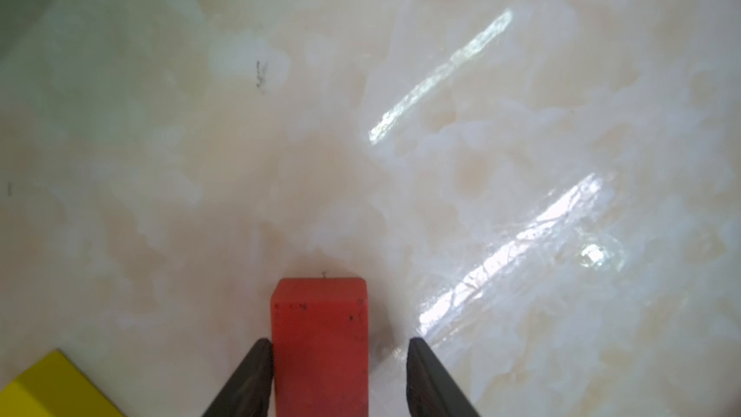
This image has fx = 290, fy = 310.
the yellow block near 49,413 lateral side relative to the gripper: Left
side shift to align with the red block near 319,308: 7 mm to the left
up/down move to align with the yellow block near 49,413 (tool frame): 16 mm down
tool-frame up/down offset to the red block near 319,308: 20 mm up
